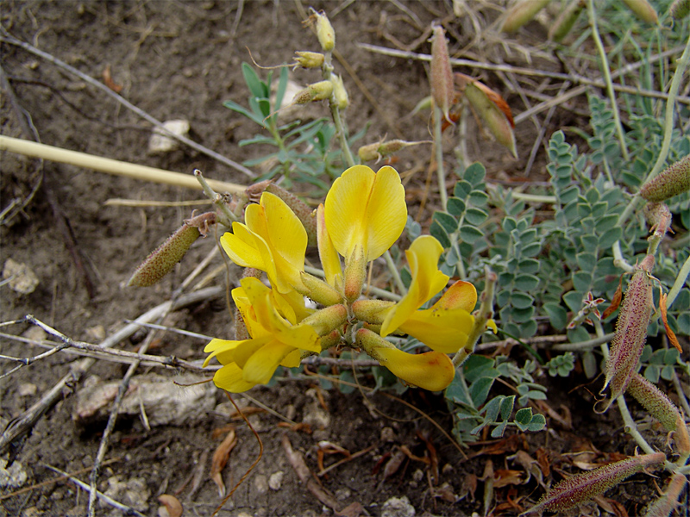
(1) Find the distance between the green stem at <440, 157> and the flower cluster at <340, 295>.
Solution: 6.4 cm.
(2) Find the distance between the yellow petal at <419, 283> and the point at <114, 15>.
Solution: 20.6 cm.
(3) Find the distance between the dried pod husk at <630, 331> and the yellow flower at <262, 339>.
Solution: 7.9 cm.
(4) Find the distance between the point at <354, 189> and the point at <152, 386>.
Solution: 8.9 cm.
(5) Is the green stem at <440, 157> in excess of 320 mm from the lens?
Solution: No.
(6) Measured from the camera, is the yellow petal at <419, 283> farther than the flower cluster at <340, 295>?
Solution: No.
